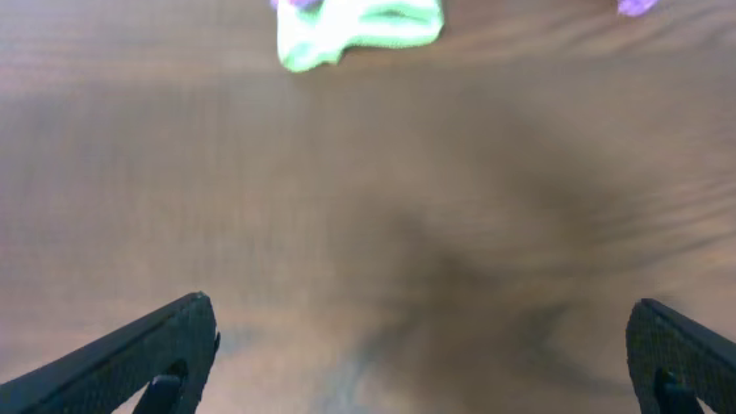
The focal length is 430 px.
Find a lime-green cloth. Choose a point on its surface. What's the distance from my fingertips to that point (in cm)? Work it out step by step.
Where the fingertips would meet: at (415, 332), depth ~ 9.5 cm
Lime-green cloth: at (381, 12), depth ~ 30.7 cm
Forward = object depth - fingertip depth = 30.7 - 9.5 = 21.2 cm
Right of the fingertips ~ -2.5 cm
Down from the fingertips ~ -15.2 cm
Distance = sqrt(forward**2 + right**2 + down**2) = sqrt(21.2**2 + (-2.5)**2 + (-15.2)**2) = 26.2 cm
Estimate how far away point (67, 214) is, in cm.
25.3
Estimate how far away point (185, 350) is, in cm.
8.5
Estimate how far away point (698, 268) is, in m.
0.230
